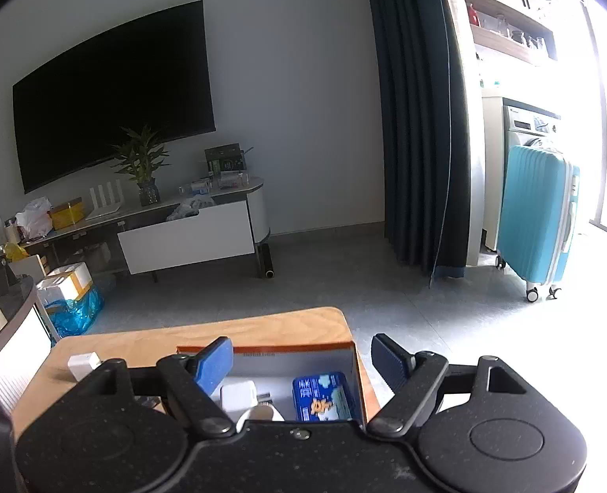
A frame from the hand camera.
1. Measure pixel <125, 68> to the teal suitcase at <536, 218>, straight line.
Roughly 192.2 cm
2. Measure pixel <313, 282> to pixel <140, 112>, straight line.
Roughly 116.8 cm
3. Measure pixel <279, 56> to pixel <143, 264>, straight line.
Roughly 115.3 cm
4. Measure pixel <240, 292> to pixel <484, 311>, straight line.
Roughly 98.1 cm
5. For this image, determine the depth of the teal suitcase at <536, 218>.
Roughly 83.2 cm
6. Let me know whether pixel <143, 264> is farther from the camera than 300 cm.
No
